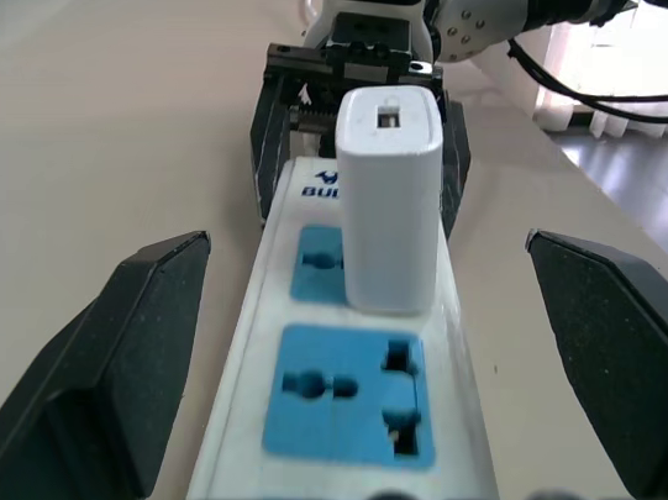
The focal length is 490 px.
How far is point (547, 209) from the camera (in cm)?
22.6
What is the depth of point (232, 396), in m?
0.109
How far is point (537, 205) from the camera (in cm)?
22.9
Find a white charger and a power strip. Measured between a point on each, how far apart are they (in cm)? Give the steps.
White charger: at (389, 129), depth ≈ 10.9 cm
Power strip: at (345, 404), depth ≈ 10.5 cm
Offset in the image plane ≈ 6.1 cm
Depth offset = 10.9 − 10.5 = 0.4 cm
Distance = √(offset in the image plane² + depth offset²) = √(6.1² + 0.4²) = 6.1 cm
